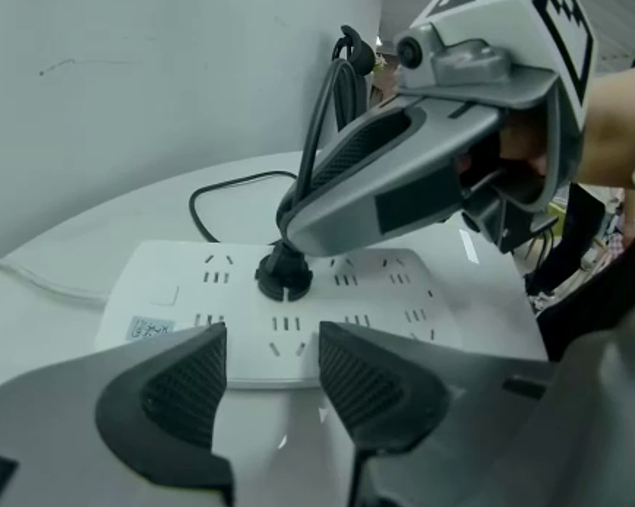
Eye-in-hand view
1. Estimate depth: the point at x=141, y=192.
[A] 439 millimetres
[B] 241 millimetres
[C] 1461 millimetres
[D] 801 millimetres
[B]
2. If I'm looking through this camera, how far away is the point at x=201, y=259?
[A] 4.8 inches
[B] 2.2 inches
[A]
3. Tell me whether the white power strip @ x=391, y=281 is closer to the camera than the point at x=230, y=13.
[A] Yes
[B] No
[A]
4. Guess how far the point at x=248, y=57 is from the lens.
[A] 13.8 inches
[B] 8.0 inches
[A]
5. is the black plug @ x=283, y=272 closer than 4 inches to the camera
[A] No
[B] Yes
[A]
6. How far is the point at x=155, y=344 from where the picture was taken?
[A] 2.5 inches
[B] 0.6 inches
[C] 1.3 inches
[A]
